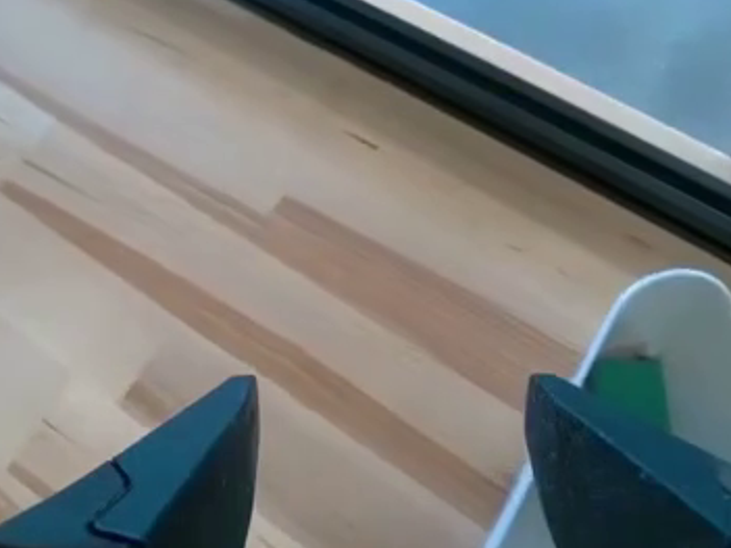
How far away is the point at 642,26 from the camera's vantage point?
1.370m

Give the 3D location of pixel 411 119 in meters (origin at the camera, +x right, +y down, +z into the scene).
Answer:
(0.020, -0.070, 0.310)

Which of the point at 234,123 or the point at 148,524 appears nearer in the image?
the point at 148,524

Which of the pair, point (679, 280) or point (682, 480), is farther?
point (679, 280)

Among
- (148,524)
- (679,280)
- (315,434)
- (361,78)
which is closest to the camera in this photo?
(148,524)

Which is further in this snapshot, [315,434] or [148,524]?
[315,434]

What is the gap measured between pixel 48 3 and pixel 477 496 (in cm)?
31.7

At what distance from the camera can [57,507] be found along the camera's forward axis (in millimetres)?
63

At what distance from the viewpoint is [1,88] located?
32.8 cm

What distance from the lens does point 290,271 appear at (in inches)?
11.43

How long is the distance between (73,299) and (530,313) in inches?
7.71

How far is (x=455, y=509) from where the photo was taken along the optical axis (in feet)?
0.844

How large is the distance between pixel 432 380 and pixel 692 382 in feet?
0.312

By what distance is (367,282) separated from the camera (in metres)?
0.287

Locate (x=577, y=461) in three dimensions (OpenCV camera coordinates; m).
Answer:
(0.027, 0.024, 0.088)

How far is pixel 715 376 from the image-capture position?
0.240 m

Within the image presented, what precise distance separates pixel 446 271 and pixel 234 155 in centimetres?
11.1

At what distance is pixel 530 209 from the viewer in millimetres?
293

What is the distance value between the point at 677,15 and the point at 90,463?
1.451 meters

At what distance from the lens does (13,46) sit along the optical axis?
0.335m

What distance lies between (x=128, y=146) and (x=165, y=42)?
5.8 cm

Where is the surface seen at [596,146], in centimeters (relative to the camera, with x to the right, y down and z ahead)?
(9.6, -5.3, 28.6)

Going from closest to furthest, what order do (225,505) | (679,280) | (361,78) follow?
(225,505) → (679,280) → (361,78)
